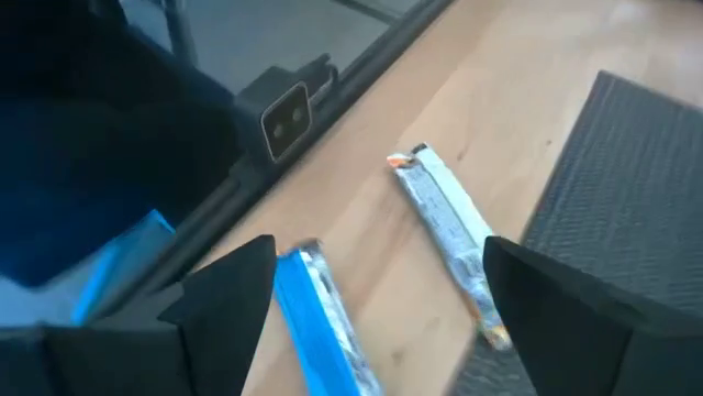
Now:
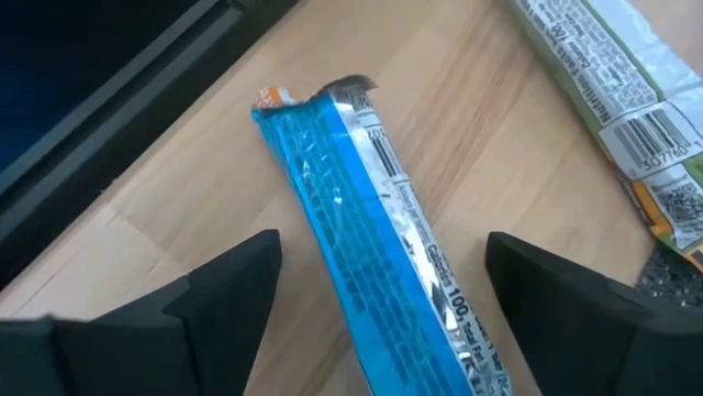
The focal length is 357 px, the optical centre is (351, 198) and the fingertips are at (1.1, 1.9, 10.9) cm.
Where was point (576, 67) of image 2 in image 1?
[432, 227]
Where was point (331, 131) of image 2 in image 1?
[298, 269]
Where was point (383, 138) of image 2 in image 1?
[325, 272]
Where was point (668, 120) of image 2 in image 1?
[476, 258]
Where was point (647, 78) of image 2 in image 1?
[467, 235]
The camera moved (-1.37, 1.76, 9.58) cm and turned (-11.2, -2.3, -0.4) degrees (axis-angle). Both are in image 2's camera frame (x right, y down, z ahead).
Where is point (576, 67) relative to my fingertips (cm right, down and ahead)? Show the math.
Match in image 1: (432, 227)
Lens distortion: small
With the camera's turn undone = (432, 227) rotated by (11.2, 2.3, 0.4) degrees = (448, 158)
Disparity in x = 448 - 576 = -128 px
Pixels from centre = 448 - 351 = 97 px
Depth = (focal length * move right - pixels from centre * move ahead) / disparity = (357 * (-1.37) - 97 * 9.58) / (-128) = (-489.09 - 929.26) / (-128) = -1418.35 / (-128) = 11.1 cm
Right of the camera = (x - centre x) * depth / focal length = (576 - 351) * 11.1 / 357 = 7.0 cm
Down from the camera = (y - centre y) * depth / focal length = (67 - 198) * 11.1 / 357 = -4.1 cm
From the fingertips = (right, down, depth) - fingertips = (7.0, -4.1, 11.1) - (1.1, 1.9, 10.9) = (5.9, -6.0, 0.2) cm
Between the fingers? no
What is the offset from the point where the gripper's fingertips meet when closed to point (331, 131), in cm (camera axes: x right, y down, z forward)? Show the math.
Match in image 1: (298, 269)
Lens distortion: small
With the camera's turn undone = (298, 269) rotated by (11.2, 2.3, 0.4) degrees = (313, 198)
Disparity in y = 198 - 131 = 67 px
Pixels from centre = 198 - 198 = 0 px
Depth = (focal length * move down - pixels from centre * move ahead) / disparity = (357 * 1.76 - 0 * 9.58) / 67 = (628.32 - 0) / 67 = 628.32 / 67 = 9.4 cm
Right of the camera = (x - centre x) * depth / focal length = (331 - 351) * 9.4 / 357 = -0.5 cm
Down from the camera = (y - centre y) * depth / focal length = (131 - 198) * 9.4 / 357 = -1.8 cm
From the fingertips = (right, down, depth) - fingertips = (-0.5, -1.8, 9.4) - (1.1, 1.9, 10.9) = (-1.6, -3.7, -1.5) cm
Between the fingers? no
